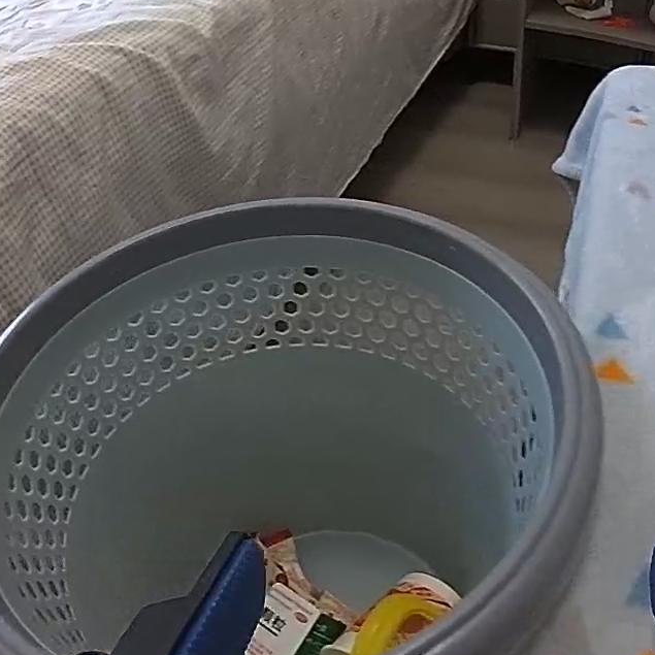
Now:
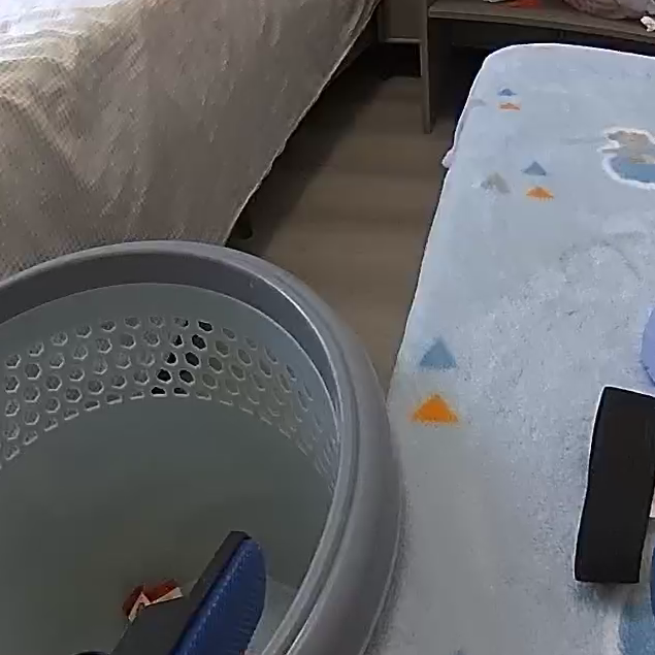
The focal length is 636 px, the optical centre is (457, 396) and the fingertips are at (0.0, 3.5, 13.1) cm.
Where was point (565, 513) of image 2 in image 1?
out of view
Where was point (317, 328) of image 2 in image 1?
[526, 289]
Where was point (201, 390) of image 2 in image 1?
[365, 343]
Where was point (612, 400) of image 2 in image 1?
out of view
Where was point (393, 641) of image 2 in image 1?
[594, 553]
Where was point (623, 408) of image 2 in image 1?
out of view
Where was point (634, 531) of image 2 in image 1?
out of view
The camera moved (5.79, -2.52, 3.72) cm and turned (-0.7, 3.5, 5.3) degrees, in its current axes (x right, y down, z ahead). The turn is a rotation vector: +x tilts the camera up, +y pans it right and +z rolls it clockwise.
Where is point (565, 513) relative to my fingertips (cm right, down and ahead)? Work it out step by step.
Same point in image 1: out of view, so can't triangulate
Depth ≈ 21.1 cm
Right of the camera = (x - centre x) × depth / focal length = (565 - 457) × 21.1 / 636 = 3.6 cm
Down from the camera = (y - centre y) × depth / focal length = (513 - 396) × 21.1 / 636 = 3.9 cm
From the fingertips = (right, down, depth) - fingertips = (3.6, 3.9, 21.1) - (0.0, 3.5, 13.1) = (3.6, 0.4, 8.0) cm
Would closing now pinch that exact spot? no
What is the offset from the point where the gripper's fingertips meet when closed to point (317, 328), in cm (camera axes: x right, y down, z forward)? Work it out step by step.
Same point in image 1: (526, 289)
Lens distortion: small
With the camera's turn undone = (526, 289) rotated by (0.7, -3.5, -5.3) degrees = (477, 277)
Disparity in x = 477 - 317 = 160 px
Pixels from centre = 477 - 457 = 20 px
Depth = (focal length × move right - pixels from centre × move ahead) / disparity = (636 × 5.79 - 20 × 3.72) / 160 = (3682.44 - 74.4) / 160 = 3608.04 / 160 = 22.6 cm
Right of the camera ≈ -5.1 cm
Down from the camera ≈ -2.5 cm
From the fingertips = (right, down, depth) - fingertips = (-5.1, -2.5, 22.6) - (0.0, 3.5, 13.1) = (-5.1, -6.0, 9.5) cm
Would closing now pinch that exact spot? no
